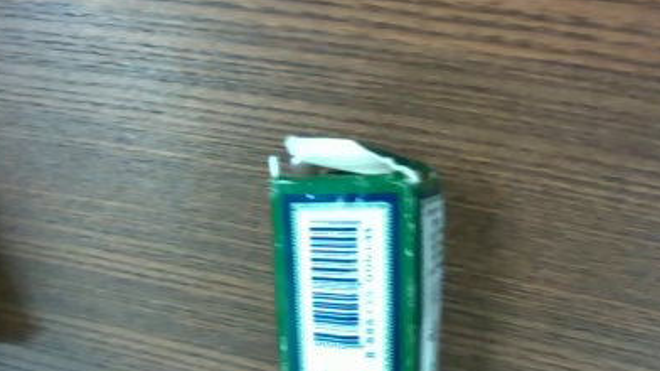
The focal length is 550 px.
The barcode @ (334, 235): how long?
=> 2.2 cm
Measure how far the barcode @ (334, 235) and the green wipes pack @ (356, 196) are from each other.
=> 0.8 cm
